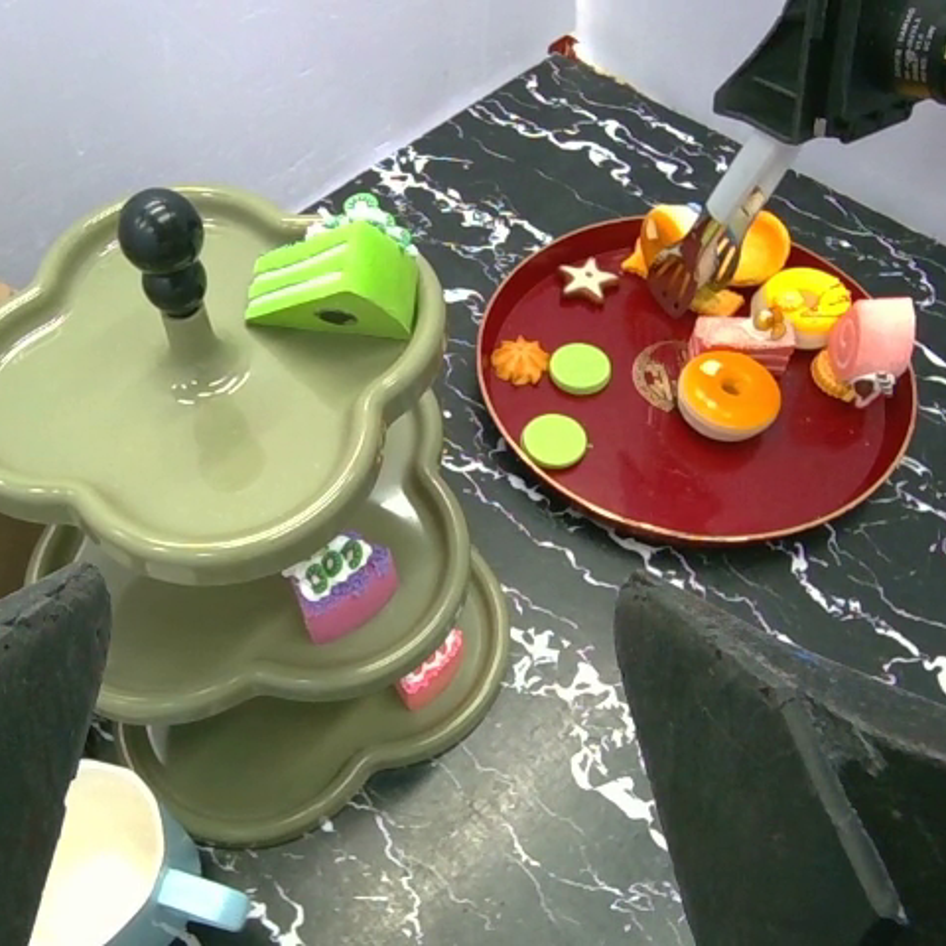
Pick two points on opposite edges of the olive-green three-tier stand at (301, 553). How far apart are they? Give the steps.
Real size ≈ 33.2 cm
Opposite edges: (100, 213), (423, 759)
Size in pixels = √((423 − 100)² + (759 − 213)²) = 634 px
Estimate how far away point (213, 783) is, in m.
0.483
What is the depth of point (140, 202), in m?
0.285
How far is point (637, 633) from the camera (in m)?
0.137
